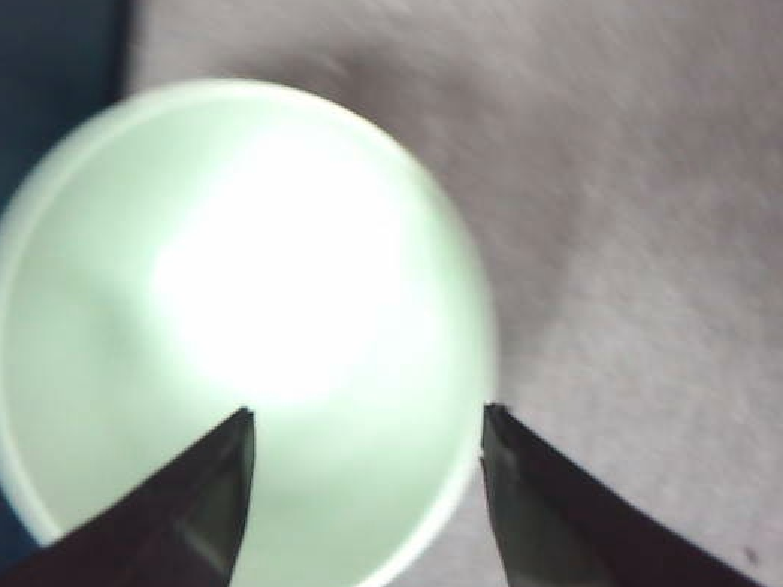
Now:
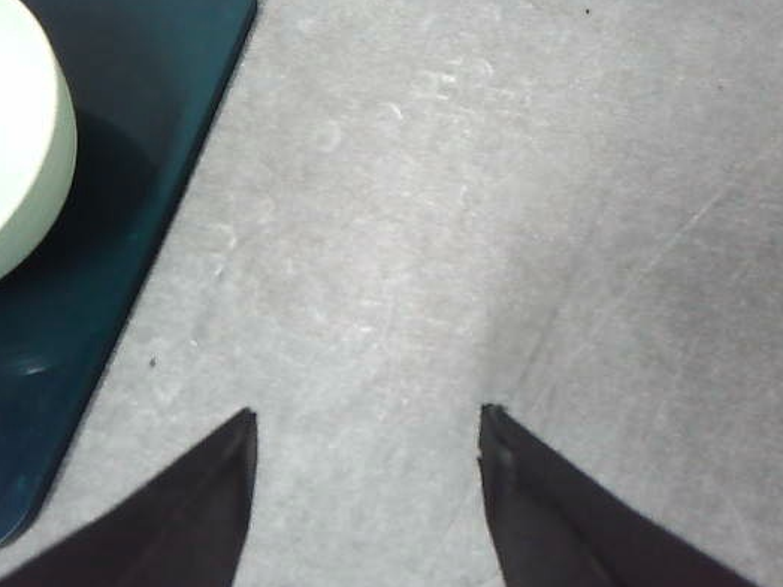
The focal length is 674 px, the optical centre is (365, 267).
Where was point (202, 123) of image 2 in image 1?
hidden
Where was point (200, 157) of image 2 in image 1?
hidden
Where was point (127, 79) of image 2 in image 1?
[14, 106]
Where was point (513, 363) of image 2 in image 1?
[539, 363]
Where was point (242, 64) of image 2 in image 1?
[136, 48]
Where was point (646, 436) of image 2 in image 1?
[722, 426]
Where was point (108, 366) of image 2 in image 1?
hidden
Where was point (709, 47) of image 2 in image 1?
out of view
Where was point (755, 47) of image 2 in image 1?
out of view
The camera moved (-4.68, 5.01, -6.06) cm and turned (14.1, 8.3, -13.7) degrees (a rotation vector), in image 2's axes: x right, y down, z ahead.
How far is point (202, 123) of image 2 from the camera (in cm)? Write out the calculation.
Match in image 1: hidden, so can't triangulate
Depth ≈ 28.6 cm
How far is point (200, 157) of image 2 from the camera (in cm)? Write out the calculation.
Match in image 1: hidden, so can't triangulate
Depth ≈ 28.8 cm
